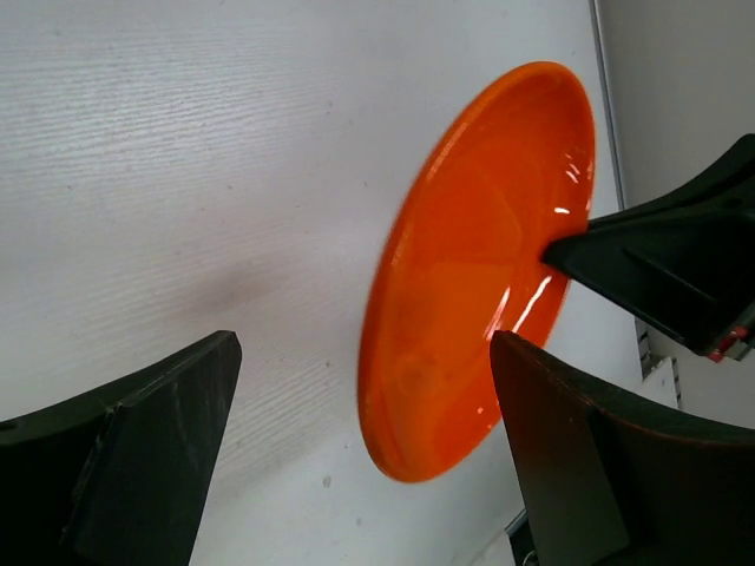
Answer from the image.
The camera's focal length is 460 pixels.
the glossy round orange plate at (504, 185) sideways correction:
right by 5.0 cm
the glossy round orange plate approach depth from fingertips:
4.9 cm
